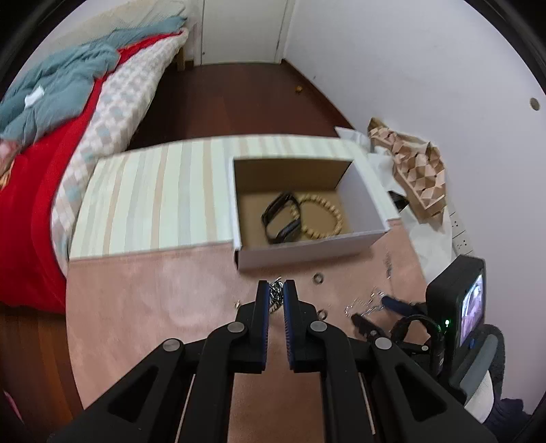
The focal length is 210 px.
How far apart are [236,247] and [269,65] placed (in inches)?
91.35

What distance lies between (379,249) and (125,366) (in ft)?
1.30

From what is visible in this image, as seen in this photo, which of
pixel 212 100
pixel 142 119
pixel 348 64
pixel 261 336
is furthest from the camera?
pixel 212 100

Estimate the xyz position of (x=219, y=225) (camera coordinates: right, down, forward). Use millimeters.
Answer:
(-74, -8, 274)

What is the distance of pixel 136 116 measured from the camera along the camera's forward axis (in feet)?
1.32

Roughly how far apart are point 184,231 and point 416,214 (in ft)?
2.58

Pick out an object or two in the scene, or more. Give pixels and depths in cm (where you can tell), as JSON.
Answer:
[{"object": "bead bracelet", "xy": [322, 217]}, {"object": "black band", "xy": [282, 217]}, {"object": "white box", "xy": [307, 250], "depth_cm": 22.5}]

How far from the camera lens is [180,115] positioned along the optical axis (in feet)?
3.48

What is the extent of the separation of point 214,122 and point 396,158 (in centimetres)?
98.5

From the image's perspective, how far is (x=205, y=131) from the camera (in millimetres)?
1009

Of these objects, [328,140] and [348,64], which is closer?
[328,140]

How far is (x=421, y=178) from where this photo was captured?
2.170 ft

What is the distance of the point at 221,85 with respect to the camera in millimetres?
1327

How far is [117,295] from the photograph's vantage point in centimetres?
20.2

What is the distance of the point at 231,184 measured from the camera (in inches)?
8.64

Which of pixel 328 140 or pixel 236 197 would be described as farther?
pixel 328 140

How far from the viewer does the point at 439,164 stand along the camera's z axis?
62.9 cm

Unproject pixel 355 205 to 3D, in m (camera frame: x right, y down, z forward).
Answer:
(0.118, -0.037, 0.290)
